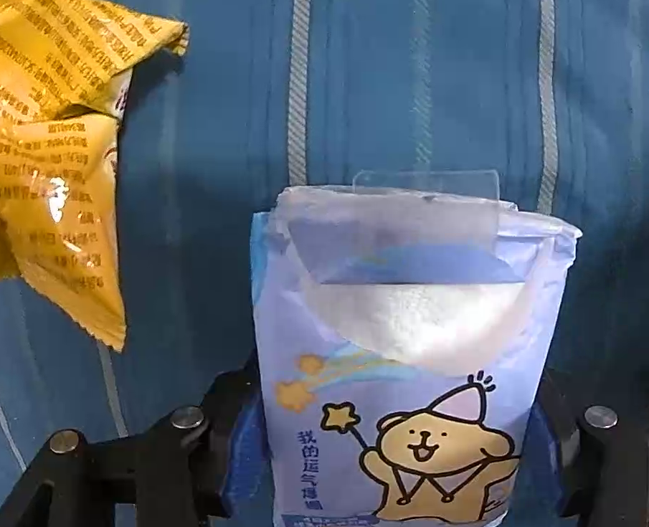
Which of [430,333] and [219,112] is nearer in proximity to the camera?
[430,333]

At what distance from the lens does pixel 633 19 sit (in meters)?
0.106

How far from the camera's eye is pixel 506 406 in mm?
83

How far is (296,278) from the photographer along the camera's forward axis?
0.082m

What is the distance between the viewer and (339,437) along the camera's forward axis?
88mm

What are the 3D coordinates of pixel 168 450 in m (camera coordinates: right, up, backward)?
(-0.030, -0.036, -0.075)

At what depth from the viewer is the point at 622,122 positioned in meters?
0.117

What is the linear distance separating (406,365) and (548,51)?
4.06 inches

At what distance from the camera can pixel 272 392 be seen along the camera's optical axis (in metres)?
0.088

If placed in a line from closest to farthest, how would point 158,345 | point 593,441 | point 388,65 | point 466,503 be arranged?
point 593,441 < point 466,503 < point 388,65 < point 158,345

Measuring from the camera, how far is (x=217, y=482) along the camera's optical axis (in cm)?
7.1

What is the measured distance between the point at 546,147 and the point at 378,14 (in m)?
0.065

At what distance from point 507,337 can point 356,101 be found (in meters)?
0.076

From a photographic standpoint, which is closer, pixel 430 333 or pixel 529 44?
pixel 430 333

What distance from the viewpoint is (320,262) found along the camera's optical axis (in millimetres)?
81

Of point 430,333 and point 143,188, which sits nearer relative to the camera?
point 430,333

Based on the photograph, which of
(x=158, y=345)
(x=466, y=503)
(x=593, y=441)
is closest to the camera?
(x=593, y=441)

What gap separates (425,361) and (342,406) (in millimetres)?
19

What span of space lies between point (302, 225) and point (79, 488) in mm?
66

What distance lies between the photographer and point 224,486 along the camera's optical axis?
71 millimetres

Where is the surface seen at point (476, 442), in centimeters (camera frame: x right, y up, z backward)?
(3.1, -4.0, -8.6)

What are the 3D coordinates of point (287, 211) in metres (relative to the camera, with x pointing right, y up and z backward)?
(-0.007, 0.009, -0.081)

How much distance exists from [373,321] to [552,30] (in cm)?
10.5
